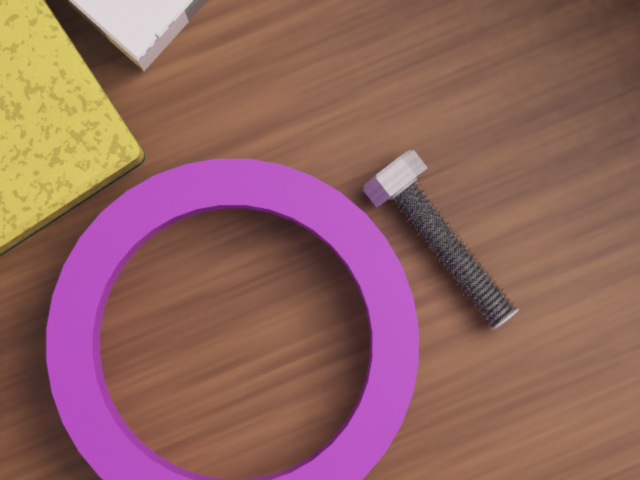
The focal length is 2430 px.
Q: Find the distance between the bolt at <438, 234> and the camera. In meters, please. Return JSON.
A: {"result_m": 0.671}
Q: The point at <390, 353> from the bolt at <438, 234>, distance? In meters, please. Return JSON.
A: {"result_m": 0.038}
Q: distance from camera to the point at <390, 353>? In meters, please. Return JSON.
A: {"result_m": 0.656}
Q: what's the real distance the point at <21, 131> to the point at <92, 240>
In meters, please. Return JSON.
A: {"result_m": 0.035}
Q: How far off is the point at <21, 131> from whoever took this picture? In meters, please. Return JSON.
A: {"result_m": 0.653}
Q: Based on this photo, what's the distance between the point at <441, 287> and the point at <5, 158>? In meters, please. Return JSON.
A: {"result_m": 0.127}
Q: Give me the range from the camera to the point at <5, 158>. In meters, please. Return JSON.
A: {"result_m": 0.653}
